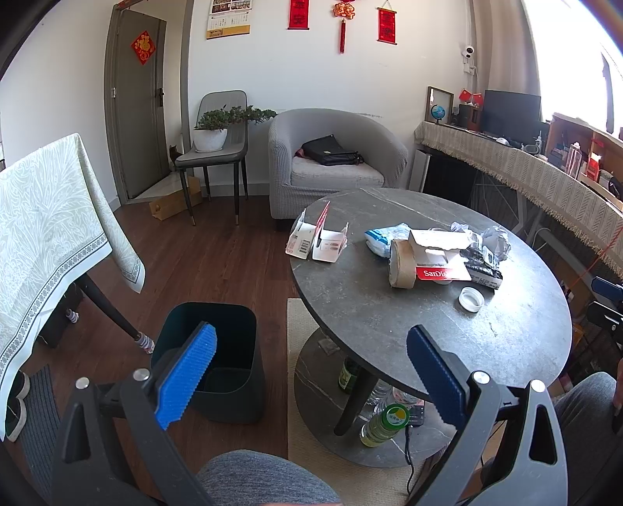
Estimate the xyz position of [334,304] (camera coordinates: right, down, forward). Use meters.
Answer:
(0.023, 0.043, 0.220)

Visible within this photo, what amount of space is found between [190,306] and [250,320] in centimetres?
15.4

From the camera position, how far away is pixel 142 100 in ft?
5.12

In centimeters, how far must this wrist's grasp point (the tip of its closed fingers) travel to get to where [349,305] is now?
9.8

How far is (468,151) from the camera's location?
102.3cm

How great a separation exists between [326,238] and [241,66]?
163.2 centimetres

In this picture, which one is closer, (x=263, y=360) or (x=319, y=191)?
(x=263, y=360)

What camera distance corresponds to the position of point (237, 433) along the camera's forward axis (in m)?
0.49

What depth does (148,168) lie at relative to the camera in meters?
1.98

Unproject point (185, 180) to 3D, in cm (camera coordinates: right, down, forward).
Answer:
(-74.5, -46.3, 124.0)

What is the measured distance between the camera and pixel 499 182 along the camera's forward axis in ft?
3.96

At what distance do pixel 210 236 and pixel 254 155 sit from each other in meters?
0.69

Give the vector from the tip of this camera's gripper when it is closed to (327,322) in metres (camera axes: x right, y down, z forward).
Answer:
(0.016, 0.021, 0.072)

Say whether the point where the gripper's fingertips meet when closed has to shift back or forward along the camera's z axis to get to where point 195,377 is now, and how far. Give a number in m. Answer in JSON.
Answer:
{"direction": "back", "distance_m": 0.050}

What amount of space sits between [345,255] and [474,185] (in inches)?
70.13

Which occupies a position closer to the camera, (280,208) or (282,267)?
(282,267)

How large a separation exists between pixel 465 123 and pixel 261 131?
4.957ft

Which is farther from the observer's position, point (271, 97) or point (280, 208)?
point (271, 97)

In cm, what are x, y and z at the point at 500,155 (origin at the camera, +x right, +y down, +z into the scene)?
(90.6, -48.4, 78.4)

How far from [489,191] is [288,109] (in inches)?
61.04

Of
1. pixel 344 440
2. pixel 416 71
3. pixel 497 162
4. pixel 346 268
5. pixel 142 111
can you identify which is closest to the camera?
pixel 346 268

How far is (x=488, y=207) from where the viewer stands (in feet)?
4.44

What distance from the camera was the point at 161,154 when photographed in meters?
2.14

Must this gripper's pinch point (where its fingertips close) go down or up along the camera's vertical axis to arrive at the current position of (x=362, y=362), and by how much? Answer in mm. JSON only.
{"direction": "down", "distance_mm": 49}

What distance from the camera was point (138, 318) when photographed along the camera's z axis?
767 millimetres

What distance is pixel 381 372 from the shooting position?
0.536ft

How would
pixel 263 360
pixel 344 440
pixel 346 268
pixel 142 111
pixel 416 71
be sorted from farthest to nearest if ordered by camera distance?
pixel 142 111
pixel 416 71
pixel 263 360
pixel 344 440
pixel 346 268
